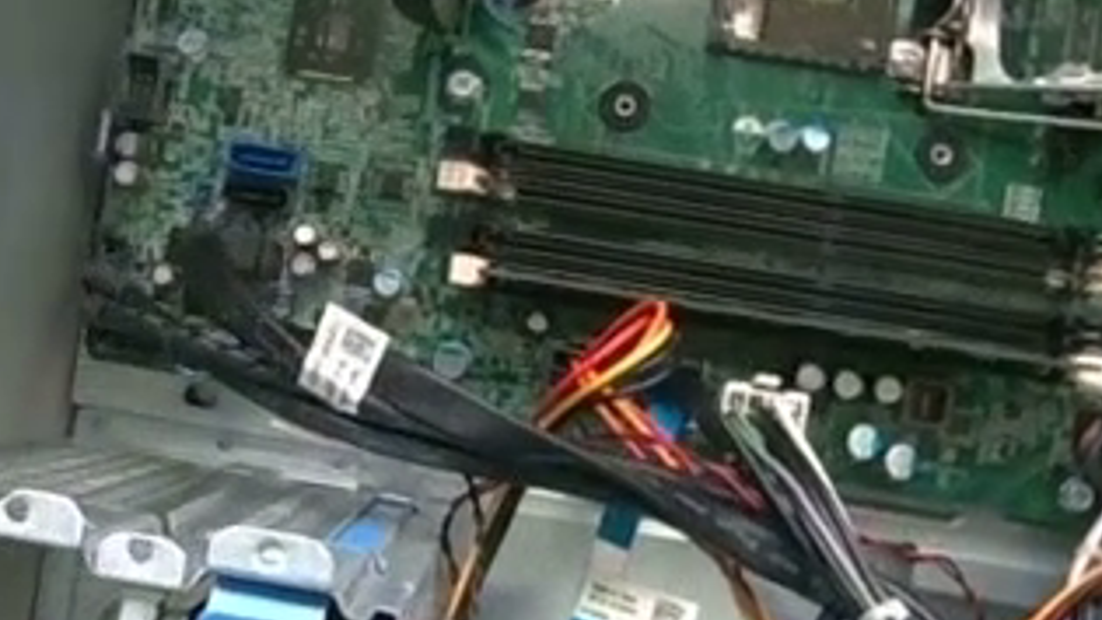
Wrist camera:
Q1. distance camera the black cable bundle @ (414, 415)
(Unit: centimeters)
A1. 25.9

